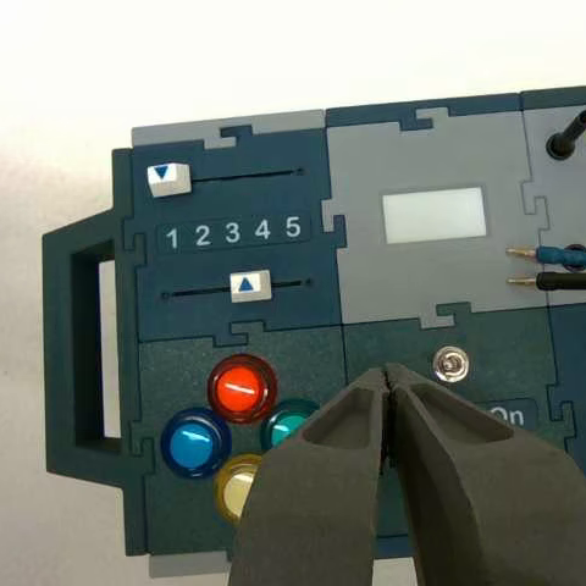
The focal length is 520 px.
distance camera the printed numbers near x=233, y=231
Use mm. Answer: roughly 261 mm
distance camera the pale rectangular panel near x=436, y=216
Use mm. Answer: roughly 260 mm
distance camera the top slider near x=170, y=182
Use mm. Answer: roughly 251 mm
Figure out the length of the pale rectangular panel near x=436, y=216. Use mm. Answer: roughly 50 mm
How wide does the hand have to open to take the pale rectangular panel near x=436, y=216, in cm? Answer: roughly 2.5 cm
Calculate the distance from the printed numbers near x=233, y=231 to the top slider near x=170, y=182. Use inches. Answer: roughly 1.5 in
